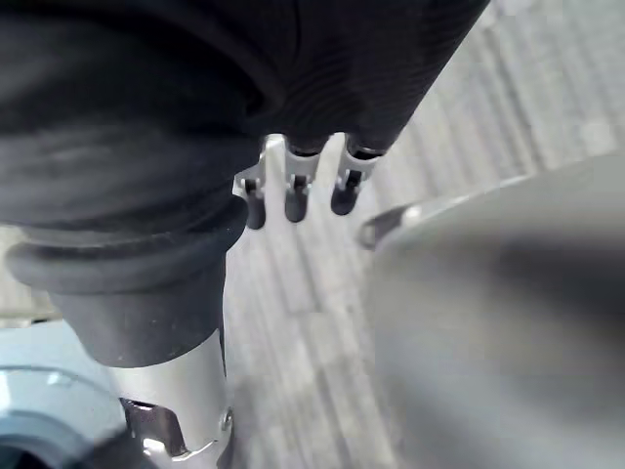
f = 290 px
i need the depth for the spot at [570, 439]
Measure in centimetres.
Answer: roughly 10.8 centimetres
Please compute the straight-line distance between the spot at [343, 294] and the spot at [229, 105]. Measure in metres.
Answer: roughly 0.617 metres
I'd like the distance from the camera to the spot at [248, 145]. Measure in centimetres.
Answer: roughly 6.3 centimetres
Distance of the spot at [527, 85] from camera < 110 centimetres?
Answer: yep
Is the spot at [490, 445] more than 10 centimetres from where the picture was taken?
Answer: yep
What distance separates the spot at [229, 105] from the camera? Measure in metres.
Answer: roughly 0.054 metres
